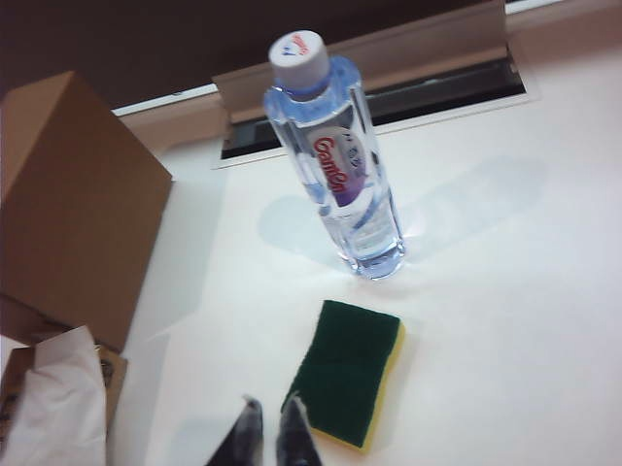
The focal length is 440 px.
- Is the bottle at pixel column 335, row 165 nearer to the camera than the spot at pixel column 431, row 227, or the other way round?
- the bottle at pixel column 335, row 165
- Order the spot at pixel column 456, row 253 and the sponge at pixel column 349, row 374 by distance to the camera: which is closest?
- the sponge at pixel column 349, row 374
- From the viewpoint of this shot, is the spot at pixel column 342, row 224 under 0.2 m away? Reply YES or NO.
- NO
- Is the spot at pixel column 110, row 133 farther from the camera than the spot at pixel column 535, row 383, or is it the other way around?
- the spot at pixel column 110, row 133
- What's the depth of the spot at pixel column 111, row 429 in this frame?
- about 0.414 m
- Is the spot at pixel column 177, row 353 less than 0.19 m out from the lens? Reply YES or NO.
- NO
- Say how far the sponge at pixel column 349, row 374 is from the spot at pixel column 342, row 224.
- about 0.119 m
